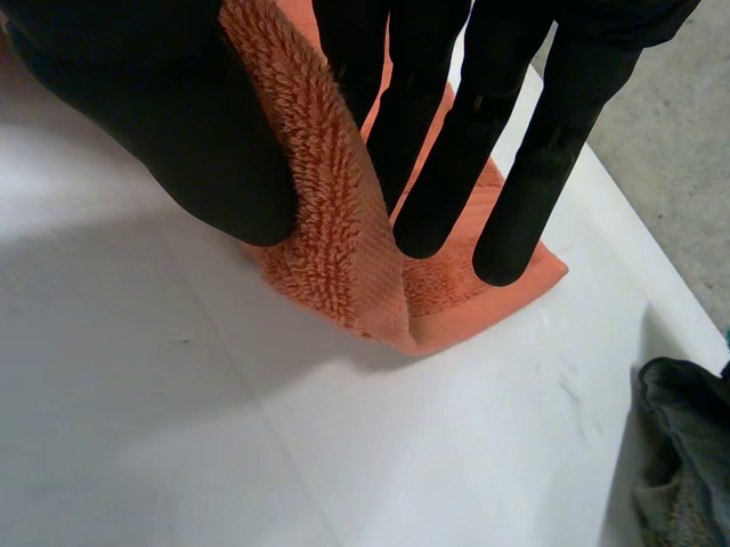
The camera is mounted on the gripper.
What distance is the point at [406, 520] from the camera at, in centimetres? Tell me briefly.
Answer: The point at [406, 520] sits about 14.0 cm away.
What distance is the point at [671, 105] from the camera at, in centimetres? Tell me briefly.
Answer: The point at [671, 105] sits about 46.7 cm away.
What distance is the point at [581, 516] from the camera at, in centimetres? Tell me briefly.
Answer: The point at [581, 516] sits about 19.3 cm away.
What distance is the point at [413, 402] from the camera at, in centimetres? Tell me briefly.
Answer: The point at [413, 402] sits about 16.5 cm away.
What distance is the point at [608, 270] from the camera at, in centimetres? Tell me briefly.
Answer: The point at [608, 270] sits about 35.5 cm away.
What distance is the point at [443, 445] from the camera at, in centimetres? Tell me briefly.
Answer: The point at [443, 445] sits about 16.4 cm away.
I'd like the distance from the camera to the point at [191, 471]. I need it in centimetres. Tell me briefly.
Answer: 11.0 cm or so.
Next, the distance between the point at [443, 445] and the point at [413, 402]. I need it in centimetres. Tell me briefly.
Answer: About 1.9 cm, straight-line.
